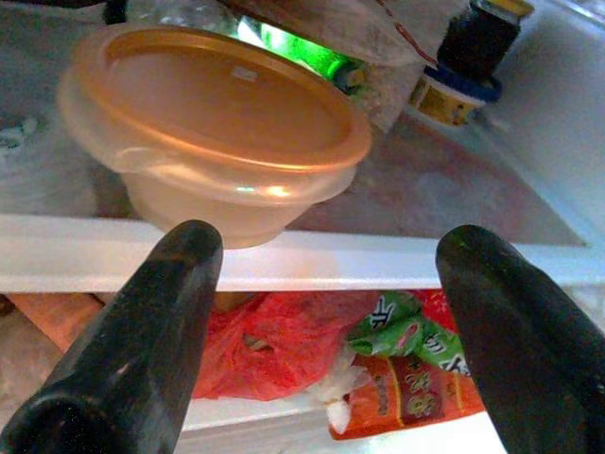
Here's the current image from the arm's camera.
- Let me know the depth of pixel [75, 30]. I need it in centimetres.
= 28.3
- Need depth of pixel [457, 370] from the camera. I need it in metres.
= 0.396
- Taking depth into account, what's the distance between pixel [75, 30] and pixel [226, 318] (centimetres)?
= 25.4
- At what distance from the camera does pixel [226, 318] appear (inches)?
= 13.2
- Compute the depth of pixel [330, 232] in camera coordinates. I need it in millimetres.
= 236
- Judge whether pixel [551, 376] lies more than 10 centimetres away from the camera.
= No.
